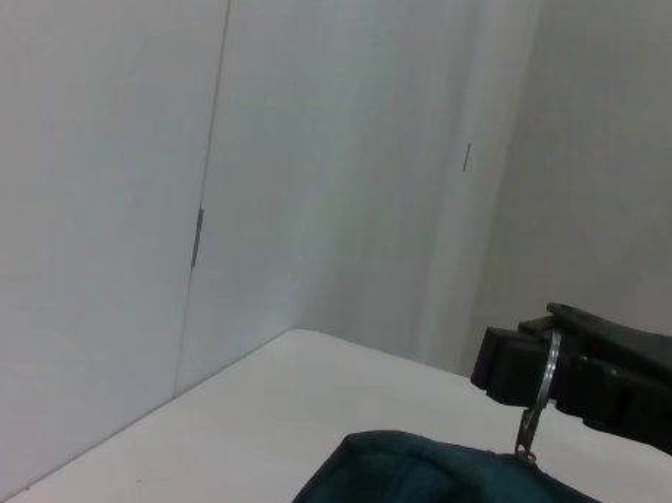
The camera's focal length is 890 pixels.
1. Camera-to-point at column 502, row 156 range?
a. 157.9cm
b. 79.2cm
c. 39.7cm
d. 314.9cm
a
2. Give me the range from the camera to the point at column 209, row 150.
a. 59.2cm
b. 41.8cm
a
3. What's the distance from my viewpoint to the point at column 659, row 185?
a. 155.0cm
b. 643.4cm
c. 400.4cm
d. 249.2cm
a
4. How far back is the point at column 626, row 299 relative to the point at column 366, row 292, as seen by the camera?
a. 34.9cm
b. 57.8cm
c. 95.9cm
b
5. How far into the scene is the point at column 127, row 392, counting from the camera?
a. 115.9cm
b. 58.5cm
b
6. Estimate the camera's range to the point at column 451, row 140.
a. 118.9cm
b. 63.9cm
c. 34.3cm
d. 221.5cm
a
